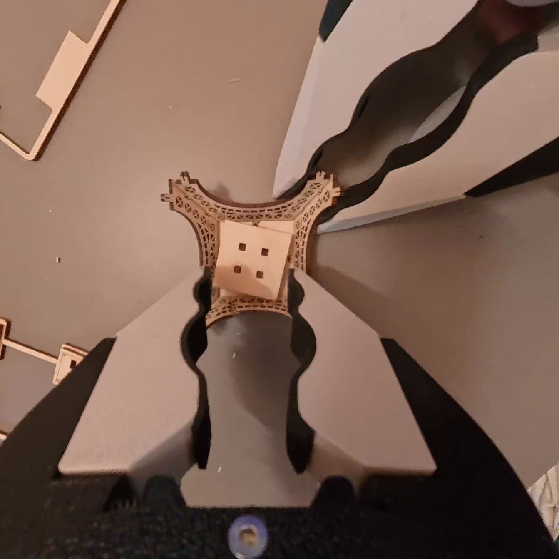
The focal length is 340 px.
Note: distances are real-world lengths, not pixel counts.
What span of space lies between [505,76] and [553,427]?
0.17m

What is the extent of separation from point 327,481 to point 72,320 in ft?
0.56

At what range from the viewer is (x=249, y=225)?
0.16m

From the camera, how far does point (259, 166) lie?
16.6 centimetres

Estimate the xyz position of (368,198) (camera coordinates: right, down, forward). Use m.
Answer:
(0.033, -0.030, 0.135)

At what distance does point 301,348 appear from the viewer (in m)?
0.11

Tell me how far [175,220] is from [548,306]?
187 mm

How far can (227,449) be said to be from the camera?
7.27 inches

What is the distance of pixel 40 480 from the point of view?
0.177 feet

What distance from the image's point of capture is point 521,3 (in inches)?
4.37

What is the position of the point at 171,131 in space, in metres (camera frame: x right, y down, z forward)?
(-0.053, -0.071, 0.165)

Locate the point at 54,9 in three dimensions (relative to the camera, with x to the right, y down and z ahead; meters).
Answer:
(-0.106, -0.124, 0.158)

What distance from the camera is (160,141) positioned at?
16.5 centimetres

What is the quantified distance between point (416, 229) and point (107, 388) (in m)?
0.15

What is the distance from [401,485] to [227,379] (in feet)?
0.43

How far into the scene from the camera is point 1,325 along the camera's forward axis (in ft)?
0.56

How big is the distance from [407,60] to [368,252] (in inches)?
3.30

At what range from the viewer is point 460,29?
0.16 metres
